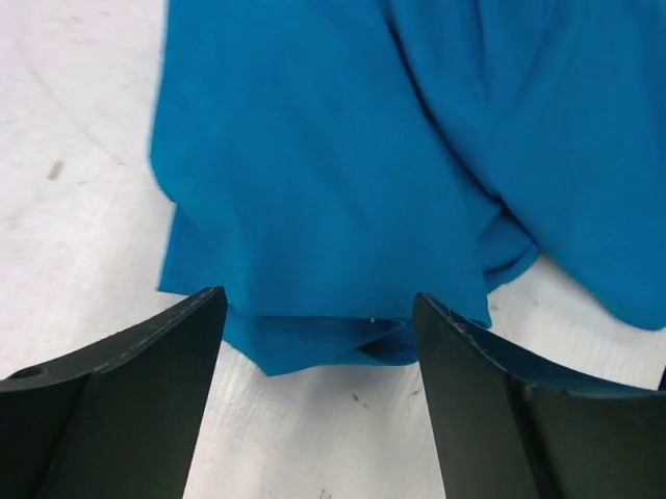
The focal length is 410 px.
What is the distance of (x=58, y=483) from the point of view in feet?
0.217

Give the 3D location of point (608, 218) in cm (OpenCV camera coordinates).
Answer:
(13.3, -1.7, 19.5)

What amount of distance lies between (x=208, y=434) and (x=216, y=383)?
0.027 metres

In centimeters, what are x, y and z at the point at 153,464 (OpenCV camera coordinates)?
(-4.1, 4.8, 9.3)

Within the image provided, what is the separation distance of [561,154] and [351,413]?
0.538 ft

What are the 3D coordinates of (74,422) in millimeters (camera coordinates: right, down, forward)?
(-41, 27, 65)

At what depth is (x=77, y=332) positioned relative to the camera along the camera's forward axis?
220mm

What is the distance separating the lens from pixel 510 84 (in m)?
0.192

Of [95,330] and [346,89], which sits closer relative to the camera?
[346,89]

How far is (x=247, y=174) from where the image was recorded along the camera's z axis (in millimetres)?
193

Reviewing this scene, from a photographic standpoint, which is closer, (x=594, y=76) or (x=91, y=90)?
(x=594, y=76)

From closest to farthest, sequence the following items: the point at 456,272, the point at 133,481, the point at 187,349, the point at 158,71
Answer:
the point at 133,481 < the point at 187,349 < the point at 456,272 < the point at 158,71

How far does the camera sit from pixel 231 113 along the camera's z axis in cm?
20.5

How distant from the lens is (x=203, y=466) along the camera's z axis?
0.212 m

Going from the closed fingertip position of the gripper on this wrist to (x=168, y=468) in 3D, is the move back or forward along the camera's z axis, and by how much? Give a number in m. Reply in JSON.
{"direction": "back", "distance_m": 0.048}

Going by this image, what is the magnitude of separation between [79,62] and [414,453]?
285 millimetres

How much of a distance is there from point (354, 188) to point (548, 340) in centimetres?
12.9

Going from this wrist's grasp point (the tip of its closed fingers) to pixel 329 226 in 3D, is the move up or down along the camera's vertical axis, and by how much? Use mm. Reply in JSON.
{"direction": "up", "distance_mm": 30}

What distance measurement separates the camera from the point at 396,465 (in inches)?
8.19

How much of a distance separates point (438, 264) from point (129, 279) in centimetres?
16.3

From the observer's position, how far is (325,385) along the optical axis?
213mm

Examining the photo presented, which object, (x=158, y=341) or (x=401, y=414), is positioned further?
(x=401, y=414)

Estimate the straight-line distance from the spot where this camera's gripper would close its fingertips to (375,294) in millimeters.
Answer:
38

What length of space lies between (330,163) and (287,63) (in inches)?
2.32

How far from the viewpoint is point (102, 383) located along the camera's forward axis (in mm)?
72

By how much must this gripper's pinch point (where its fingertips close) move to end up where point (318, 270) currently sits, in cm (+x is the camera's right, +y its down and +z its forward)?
(0.0, -1.0, 3.1)

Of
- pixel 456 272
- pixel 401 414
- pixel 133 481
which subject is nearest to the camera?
pixel 133 481
